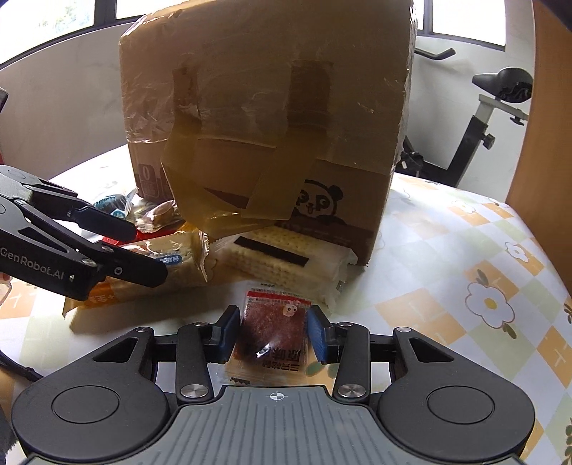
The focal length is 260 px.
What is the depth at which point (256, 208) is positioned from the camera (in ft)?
0.560

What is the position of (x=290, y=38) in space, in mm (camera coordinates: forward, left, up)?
(136, -11, 141)

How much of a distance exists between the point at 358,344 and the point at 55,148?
136.5cm

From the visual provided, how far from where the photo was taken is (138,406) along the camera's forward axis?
0.048m

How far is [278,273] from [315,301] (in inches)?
1.29

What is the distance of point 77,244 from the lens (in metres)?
0.108

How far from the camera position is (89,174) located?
424 millimetres

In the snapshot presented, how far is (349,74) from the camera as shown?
0.137 m

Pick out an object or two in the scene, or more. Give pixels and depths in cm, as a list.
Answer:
- flower-print table [465, 250]: 23.6 cm
- red jerky sachet [274, 327]: 12.1 cm

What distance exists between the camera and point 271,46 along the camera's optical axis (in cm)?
14.4

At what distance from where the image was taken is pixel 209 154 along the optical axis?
21.6 centimetres

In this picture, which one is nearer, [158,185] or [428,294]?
[428,294]

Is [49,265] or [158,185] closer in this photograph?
[49,265]

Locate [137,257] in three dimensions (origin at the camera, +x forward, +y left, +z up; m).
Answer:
(0.139, 0.078, -0.003)

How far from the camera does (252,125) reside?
0.609 feet

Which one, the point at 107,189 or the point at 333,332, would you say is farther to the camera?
the point at 107,189

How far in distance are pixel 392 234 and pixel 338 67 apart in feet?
0.574

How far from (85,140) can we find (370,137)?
4.091 feet
